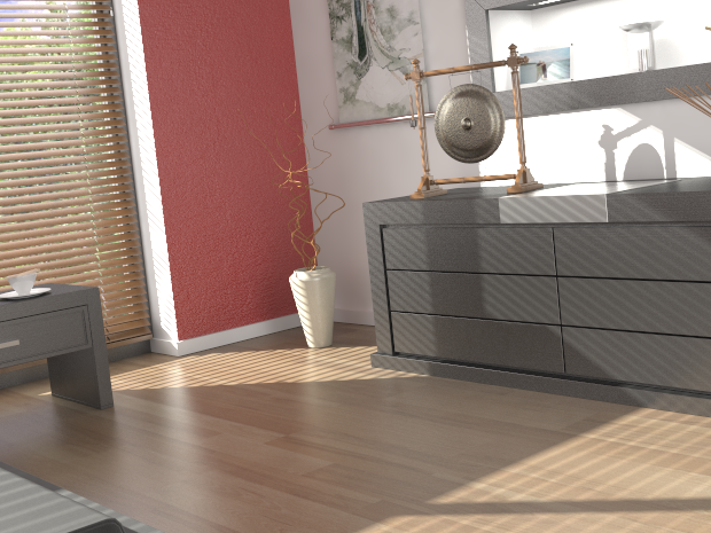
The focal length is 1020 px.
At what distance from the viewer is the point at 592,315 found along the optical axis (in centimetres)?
300

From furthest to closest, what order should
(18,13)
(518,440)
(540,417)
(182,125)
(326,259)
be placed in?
1. (326,259)
2. (182,125)
3. (18,13)
4. (540,417)
5. (518,440)

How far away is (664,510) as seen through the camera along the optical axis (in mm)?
2143

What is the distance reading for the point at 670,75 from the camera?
3.28 m

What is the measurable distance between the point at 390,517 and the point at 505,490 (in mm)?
286

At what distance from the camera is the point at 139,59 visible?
4.24 metres

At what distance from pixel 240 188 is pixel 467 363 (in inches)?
62.1

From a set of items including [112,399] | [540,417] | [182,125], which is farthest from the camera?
[182,125]

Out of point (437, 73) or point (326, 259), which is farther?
point (326, 259)

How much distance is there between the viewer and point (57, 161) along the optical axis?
4.16m

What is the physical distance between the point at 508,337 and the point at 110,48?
7.17 feet

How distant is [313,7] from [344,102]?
48cm

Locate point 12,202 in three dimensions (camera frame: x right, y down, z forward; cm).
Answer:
(-137, -26, 404)

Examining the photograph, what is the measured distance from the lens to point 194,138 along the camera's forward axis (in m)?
4.38

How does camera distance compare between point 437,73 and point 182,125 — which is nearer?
point 437,73

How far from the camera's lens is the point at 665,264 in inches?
110

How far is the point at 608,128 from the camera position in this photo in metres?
3.51

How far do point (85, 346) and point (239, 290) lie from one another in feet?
3.78

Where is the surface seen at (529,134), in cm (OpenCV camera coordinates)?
(65, -49, 377)

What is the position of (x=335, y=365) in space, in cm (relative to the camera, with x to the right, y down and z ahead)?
(-8, 37, 386)

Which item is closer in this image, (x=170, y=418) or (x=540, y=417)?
(x=540, y=417)

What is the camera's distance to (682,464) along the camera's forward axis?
2403 mm

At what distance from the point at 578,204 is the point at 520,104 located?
0.58m
